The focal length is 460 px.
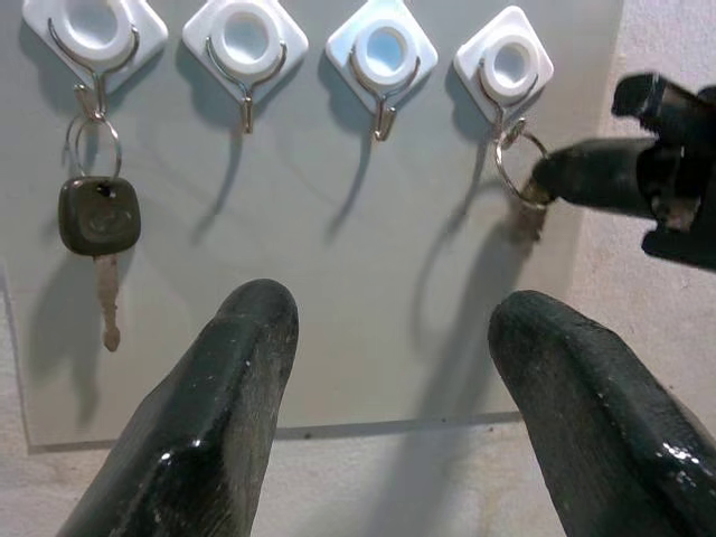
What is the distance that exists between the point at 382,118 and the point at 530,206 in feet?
0.31

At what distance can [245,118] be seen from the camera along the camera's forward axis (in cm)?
20.2

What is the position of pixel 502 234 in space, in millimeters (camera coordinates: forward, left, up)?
(243, -76, 18)

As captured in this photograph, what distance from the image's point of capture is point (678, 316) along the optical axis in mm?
288

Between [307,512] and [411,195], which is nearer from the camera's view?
[411,195]

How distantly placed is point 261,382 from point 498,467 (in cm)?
26.6

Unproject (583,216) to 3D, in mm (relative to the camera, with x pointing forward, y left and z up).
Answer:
(252, -124, 29)

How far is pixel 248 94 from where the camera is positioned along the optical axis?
197 mm

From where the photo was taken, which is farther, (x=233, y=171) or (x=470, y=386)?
(x=470, y=386)

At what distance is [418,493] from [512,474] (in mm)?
65

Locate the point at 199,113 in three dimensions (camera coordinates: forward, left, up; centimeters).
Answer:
(19.8, 7.1, 6.7)

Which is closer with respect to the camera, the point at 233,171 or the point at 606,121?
the point at 233,171

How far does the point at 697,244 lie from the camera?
0.15m

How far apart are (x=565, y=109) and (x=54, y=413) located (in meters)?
0.30

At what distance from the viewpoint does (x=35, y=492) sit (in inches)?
9.17

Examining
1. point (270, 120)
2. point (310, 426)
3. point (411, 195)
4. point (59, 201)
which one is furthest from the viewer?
point (310, 426)

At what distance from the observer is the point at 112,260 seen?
0.670ft

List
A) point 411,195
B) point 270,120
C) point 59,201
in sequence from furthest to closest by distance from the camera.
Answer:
point 411,195 > point 270,120 > point 59,201

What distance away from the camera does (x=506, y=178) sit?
9.26 inches

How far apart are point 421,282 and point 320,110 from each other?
10.1 centimetres

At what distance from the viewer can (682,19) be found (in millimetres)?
234

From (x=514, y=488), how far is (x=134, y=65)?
32.3 cm

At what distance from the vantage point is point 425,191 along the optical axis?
9.01 inches
